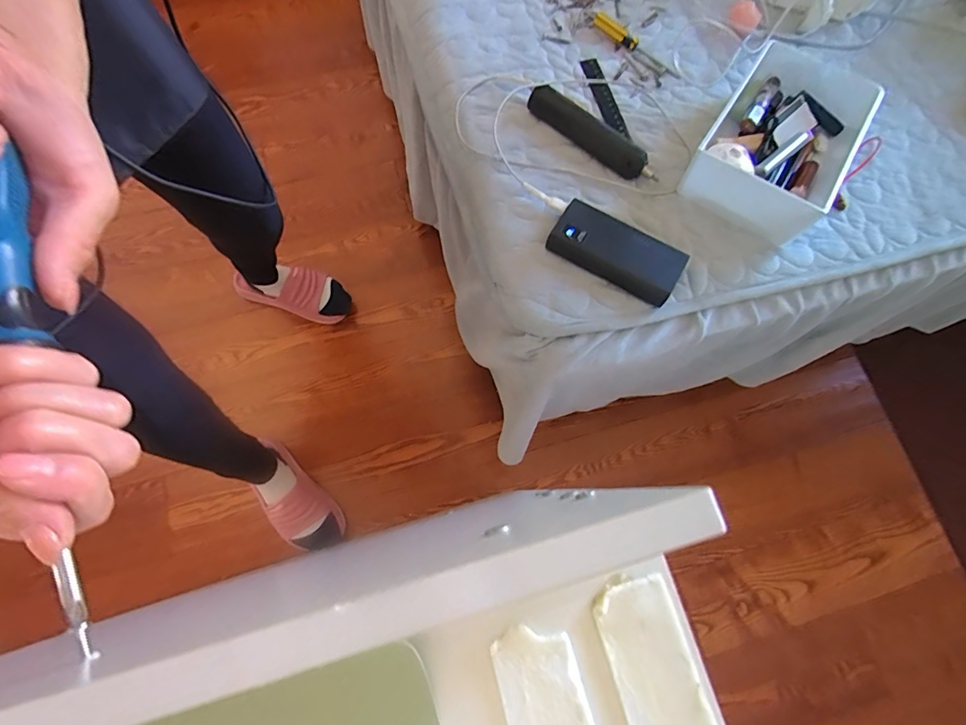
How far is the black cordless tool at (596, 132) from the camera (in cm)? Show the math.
Opposite edges: (530, 94), (652, 177)
True size across the view ≈ 17.7 cm
Apparent size = sqrt((652 - 530)^2 + (177 - 94)^2) = 148 px
Focal length ≈ 460 px
Distance = focal length * true size / apparent size = 460 * 17.7 / 148 = 55.0 cm
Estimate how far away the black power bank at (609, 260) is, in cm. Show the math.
Opposite edges: (556, 222), (676, 284)
True size across the view ≈ 14.6 cm
Apparent size = sqrt((676 - 556)^2 + (284 - 222)^2) = 135 px
Distance = focal length * true size / apparent size = 460 * 14.6 / 135 = 49.7 cm
